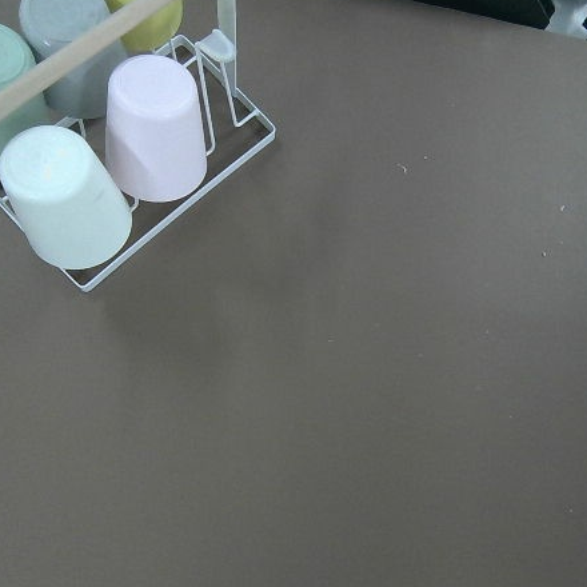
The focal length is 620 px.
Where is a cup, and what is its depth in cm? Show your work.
Pixel: (68, 204)
Endpoints: (31, 128), (98, 263)
Span in the image = √((98 - 31)² + (263 - 128)²) = 151 px
Actual span ≈ 10.2 cm
Distance from the camera = focal length · actual span / span in the image = 620 · 10.2 / 151 = 41.9 cm
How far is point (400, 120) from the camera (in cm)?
61.9
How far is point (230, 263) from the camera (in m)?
0.559
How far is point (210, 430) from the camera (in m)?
0.523
